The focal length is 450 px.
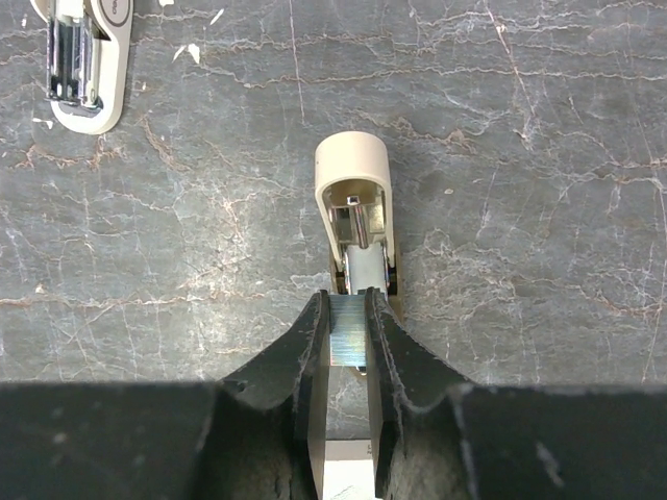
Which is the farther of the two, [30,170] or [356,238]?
[30,170]

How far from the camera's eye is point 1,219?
0.209 metres

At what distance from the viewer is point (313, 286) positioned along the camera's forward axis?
198mm

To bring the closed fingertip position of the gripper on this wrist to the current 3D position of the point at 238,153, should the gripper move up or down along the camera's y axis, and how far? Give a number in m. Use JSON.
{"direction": "up", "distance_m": 0.059}

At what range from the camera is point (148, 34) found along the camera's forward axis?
0.193 m

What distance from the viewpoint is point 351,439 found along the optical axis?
20.4 centimetres

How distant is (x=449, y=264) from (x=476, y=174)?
0.129 feet

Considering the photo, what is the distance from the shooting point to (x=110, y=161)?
0.201 m

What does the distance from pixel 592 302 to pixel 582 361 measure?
0.087 ft

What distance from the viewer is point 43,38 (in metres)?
0.198

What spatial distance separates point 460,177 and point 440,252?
3.3 cm

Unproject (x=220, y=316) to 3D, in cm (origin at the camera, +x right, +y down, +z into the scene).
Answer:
(-5.0, 3.0, 20.4)

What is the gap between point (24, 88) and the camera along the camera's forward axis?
0.201 meters

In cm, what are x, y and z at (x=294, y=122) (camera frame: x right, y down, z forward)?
(-1.6, -5.4, 19.1)

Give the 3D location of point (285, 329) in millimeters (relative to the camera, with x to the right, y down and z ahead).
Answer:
(-21, 35, 202)

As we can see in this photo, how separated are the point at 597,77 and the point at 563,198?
0.050 m

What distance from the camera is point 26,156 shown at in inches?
8.04

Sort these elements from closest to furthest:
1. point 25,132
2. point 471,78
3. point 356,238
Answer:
point 356,238
point 471,78
point 25,132

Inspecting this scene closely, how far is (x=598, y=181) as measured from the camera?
0.596ft

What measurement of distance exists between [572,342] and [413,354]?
0.133 m

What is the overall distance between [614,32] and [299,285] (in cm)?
16.6

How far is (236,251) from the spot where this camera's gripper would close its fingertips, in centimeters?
7.1

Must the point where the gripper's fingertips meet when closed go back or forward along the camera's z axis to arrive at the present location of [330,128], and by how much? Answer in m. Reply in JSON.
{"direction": "forward", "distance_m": 0.040}

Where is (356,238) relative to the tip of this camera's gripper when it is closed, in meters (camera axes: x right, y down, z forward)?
(0.003, -0.022, 0.012)

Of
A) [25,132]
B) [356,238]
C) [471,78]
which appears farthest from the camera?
[25,132]

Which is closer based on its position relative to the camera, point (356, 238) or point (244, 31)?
point (356, 238)
